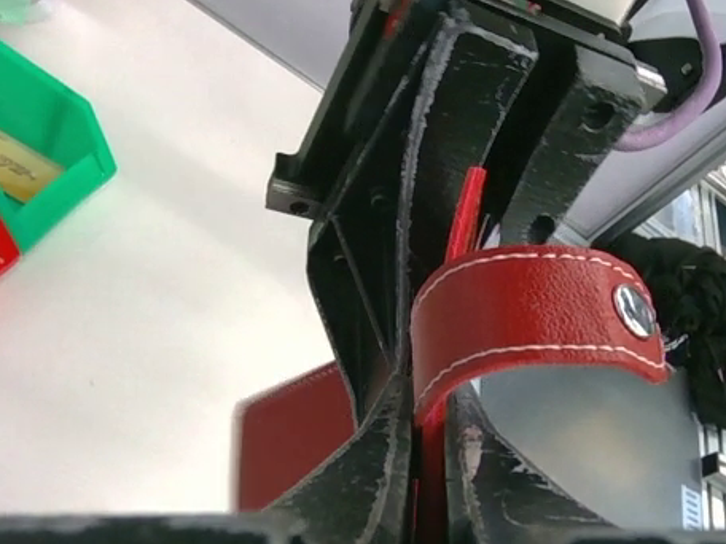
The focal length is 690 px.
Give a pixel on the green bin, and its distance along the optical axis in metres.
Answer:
(54, 193), 0.566 metres

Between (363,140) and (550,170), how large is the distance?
50 millimetres

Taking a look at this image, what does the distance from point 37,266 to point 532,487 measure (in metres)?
0.559

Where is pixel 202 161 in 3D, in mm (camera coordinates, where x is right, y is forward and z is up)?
(-157, 713, 110)

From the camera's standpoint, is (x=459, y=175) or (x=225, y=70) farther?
(x=225, y=70)

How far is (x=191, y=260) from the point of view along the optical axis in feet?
2.106

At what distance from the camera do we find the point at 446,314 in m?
0.107

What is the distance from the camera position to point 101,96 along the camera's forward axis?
27.35 inches

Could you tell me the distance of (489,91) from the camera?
0.156 meters

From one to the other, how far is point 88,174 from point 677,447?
0.745 m

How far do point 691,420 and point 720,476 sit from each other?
8.4 centimetres

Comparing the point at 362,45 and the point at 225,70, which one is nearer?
the point at 362,45

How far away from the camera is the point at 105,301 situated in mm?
580

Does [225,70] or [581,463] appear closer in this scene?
[581,463]

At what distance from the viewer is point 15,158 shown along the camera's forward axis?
23.91 inches

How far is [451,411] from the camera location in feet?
0.373

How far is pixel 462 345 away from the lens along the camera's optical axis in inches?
4.01

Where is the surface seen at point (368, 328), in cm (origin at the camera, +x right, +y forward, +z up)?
(0.2, 19.6, -1.6)
